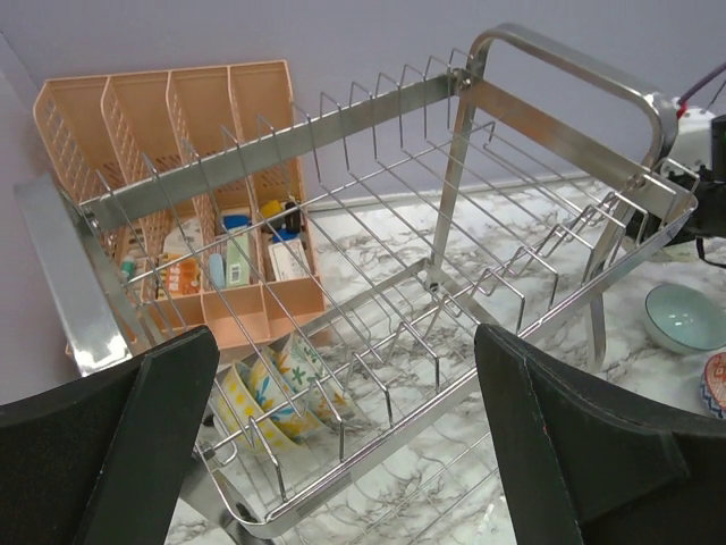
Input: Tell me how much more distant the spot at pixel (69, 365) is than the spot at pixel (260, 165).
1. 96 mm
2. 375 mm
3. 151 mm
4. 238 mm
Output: 4
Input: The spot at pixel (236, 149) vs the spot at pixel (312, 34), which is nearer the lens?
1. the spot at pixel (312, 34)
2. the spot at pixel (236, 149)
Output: 2
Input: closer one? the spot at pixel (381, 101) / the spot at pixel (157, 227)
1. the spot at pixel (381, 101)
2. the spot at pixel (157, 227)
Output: 1
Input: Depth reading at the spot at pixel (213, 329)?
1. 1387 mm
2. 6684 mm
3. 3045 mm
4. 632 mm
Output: 4
